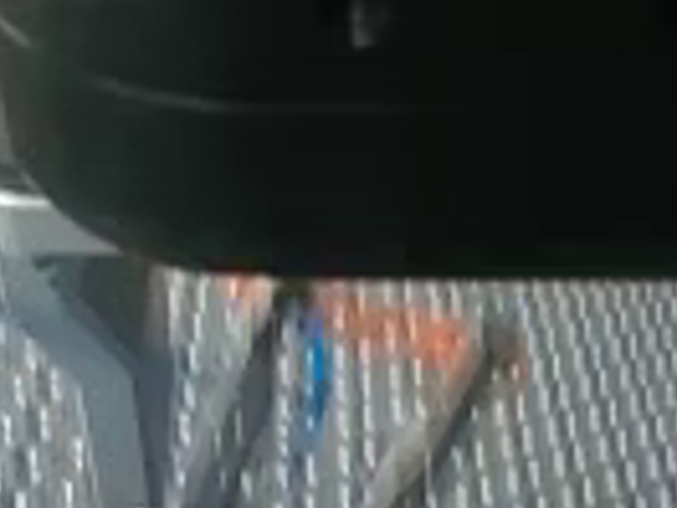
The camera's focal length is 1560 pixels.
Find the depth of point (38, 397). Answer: 44.5cm
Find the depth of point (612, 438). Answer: 56.1cm
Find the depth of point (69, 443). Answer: 43.1cm
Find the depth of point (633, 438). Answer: 56.7cm
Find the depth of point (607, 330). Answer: 63.6cm
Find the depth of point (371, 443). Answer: 48.9cm
